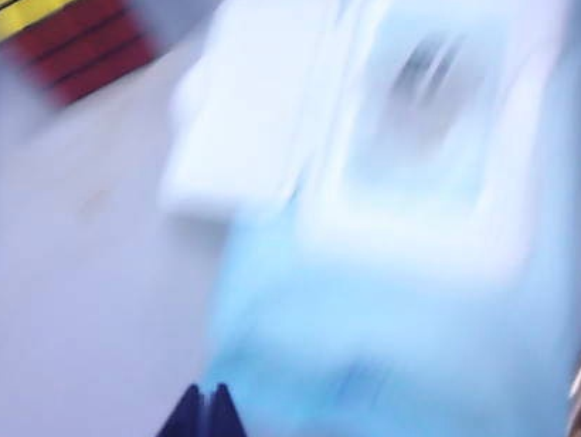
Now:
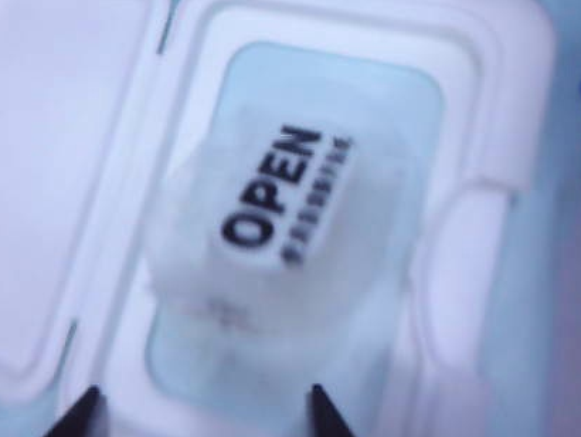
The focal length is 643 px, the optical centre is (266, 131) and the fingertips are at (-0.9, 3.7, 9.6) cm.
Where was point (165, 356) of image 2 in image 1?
[357, 169]
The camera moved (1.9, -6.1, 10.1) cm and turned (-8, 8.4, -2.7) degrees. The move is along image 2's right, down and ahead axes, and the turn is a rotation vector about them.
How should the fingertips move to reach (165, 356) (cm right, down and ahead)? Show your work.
In image 1: (357, 169)
Lens distortion: small
With the camera's turn undone = (357, 169) rotated by (8, -8.4, 2.7) degrees = (262, 81)
Shift in y = 81 − 356 = -275 px
Pixels from centre = 81 − 131 = -50 px
Depth = (focal length × move down − pixels from centre × move ahead) / shift = (643 × (-6.1) − (-50) × 10.1) / (-275) = (-3922.3 − (-505)) / (-275) = -3417.3 / (-275) = 12.4 cm
Right of the camera = (x − centre x) × depth / focal length = (165 − 266) × 12.4 / 643 = -1.9 cm
Down from the camera = (y − centre y) × depth / focal length = (356 − 131) × 12.4 / 643 = 4.3 cm
Offset = (right, down, depth) − fingertips = (-1.9, 4.3, 12.4) − (-0.9, 3.7, 9.6) = (-1.0, 0.6, 2.8) cm
Would the fingertips close on that exact spot? no
